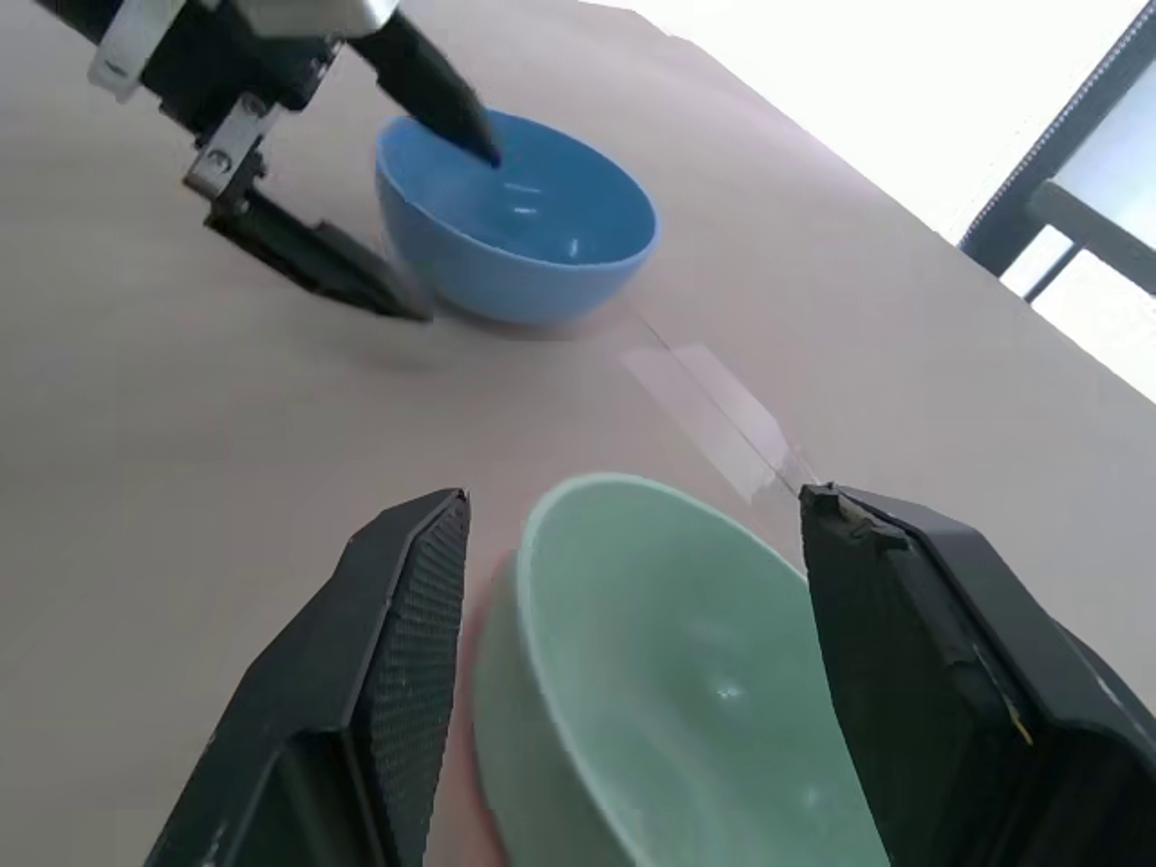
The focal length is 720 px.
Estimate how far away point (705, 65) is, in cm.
80.4
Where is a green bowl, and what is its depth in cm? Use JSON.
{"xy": [678, 676], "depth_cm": 22.4}
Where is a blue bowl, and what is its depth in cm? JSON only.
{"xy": [519, 215], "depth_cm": 36.8}
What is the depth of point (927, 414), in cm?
45.1
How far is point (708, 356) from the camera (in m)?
0.398
